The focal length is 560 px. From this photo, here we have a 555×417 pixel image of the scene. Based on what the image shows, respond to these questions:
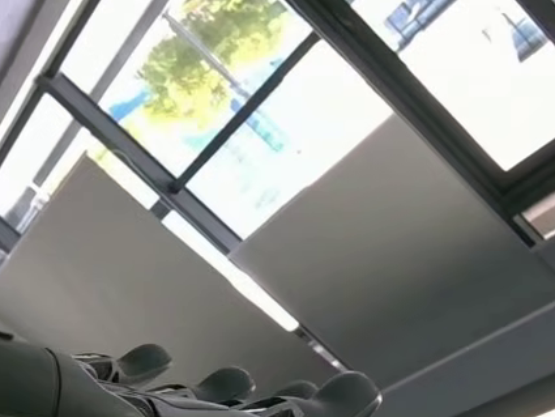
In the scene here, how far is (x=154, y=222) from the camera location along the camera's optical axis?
2889 mm

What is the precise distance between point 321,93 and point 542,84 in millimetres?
902

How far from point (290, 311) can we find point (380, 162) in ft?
3.021

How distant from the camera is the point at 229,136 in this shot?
285.5cm

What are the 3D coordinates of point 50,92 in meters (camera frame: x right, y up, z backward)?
(-1.194, 0.609, -2.901)

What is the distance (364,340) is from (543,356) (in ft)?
2.684

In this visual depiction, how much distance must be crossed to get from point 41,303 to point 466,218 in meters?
2.503

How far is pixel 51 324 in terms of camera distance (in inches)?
135.09

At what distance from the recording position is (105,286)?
3.165m

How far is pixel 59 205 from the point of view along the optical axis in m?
2.991

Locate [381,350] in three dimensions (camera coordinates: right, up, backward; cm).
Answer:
(53.1, -73.4, -289.7)

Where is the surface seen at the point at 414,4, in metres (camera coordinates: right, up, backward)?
(0.554, 0.829, -2.423)

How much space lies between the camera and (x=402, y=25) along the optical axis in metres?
2.455

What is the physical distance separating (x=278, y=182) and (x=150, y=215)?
68.0 centimetres

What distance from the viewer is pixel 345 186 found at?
102.84 inches

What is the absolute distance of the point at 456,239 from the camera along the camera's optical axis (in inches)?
101.68

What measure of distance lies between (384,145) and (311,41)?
567mm

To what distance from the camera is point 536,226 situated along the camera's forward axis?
2.581 m
